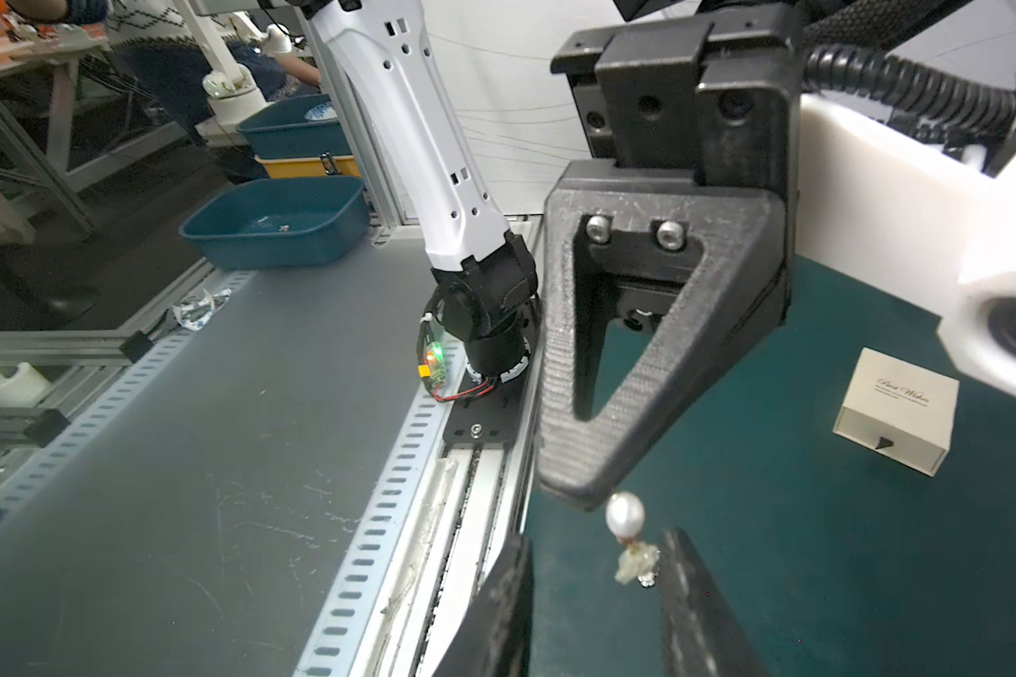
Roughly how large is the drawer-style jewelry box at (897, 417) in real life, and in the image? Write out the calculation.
Physical size: about 9.2 cm
Opposite edges: (884, 455), (917, 366)
Size in the image = sqrt((917 - 884)^2 + (455 - 366)^2) = 95 px
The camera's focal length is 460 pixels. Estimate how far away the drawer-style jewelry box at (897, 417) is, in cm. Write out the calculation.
Distance from the camera = focal length * physical size / size in the image = 460 * 9.2 / 95 = 44.5 cm
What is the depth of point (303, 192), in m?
0.88
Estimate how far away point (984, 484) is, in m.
0.39
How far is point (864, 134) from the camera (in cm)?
10.7
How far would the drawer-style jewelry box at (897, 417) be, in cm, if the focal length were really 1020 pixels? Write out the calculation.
Distance from the camera = focal length * physical size / size in the image = 1020 * 9.2 / 95 = 98.8 cm
